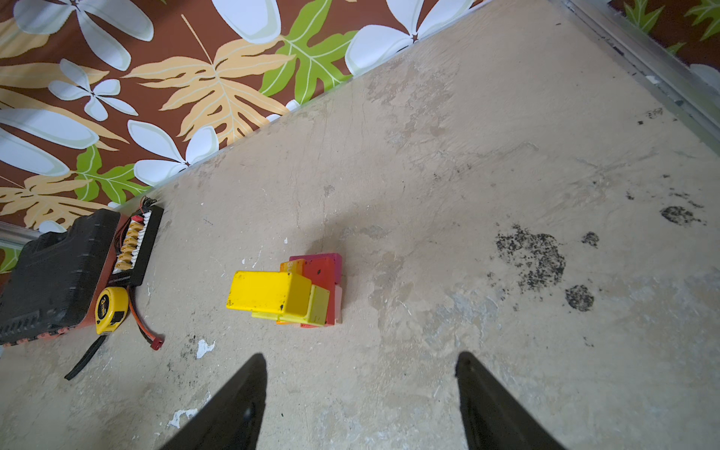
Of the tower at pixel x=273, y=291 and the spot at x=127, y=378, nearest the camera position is the tower at pixel x=273, y=291.
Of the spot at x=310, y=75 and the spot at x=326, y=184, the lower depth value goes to the spot at x=326, y=184.
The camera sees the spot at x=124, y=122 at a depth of 17.5 in.
